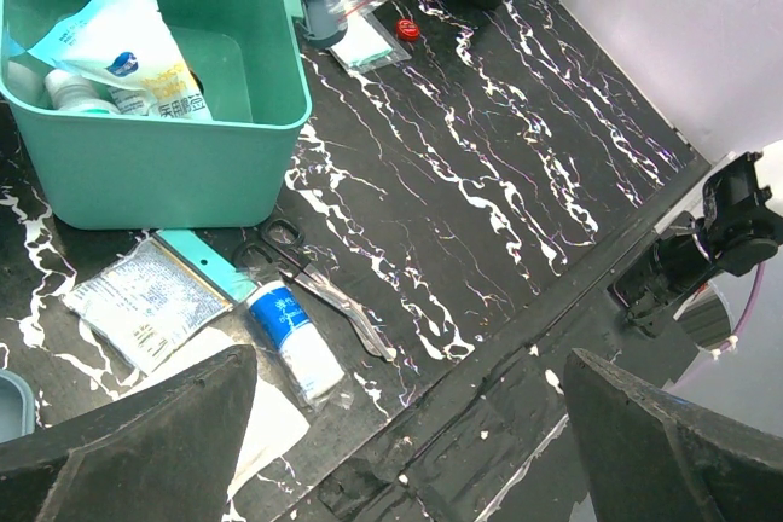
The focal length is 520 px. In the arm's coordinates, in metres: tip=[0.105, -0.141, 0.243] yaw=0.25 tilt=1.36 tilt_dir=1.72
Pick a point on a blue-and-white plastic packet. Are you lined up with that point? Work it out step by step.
Blue-and-white plastic packet: pixel (110, 42)
Where the gripper would land if lowered straight down: (266, 467)
Error right in the picture ≈ -0.140 m
Error up in the picture ≈ 0.234 m
Picture right, in the arm's axes = (cos(yaw), sin(yaw)) = (cos(0.25), sin(0.25)) = (0.969, 0.247)
Picture up, in the arm's axes = (-sin(yaw), cos(yaw)) = (-0.247, 0.969)
Move = error right × picture right + error up × picture up = -0.140 × (0.969, 0.247) + 0.234 × (-0.247, 0.969) = (-0.193, 0.192) m
Target = tip + move = (0.105, -0.141) + (-0.193, 0.192) = (-0.088, 0.051) m
Length of the move = √((-0.193)² + 0.192²) = 0.272 m
Lined up (within 0.02 m)? 0.272 ≥ 0.02, so no
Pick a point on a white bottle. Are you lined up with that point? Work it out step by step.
White bottle: pixel (71, 90)
Where the gripper would land if lowered straight down: (266, 467)
Error right in the picture ≈ -0.162 m
Error up in the picture ≈ 0.220 m
Picture right, in the arm's axes = (cos(yaw), sin(yaw)) = (cos(0.25), sin(0.25)) = (0.969, 0.247)
Picture up, in the arm's axes = (-sin(yaw), cos(yaw)) = (-0.247, 0.969)
Move = error right × picture right + error up × picture up = -0.162 × (0.969, 0.247) + 0.220 × (-0.247, 0.969) = (-0.211, 0.173) m
Target = tip + move = (0.105, -0.141) + (-0.211, 0.173) = (-0.106, 0.032) m
Length of the move = √((-0.211)² + 0.173²) = 0.273 m
Lined up (within 0.02 m)? 0.273 ≥ 0.02, so no
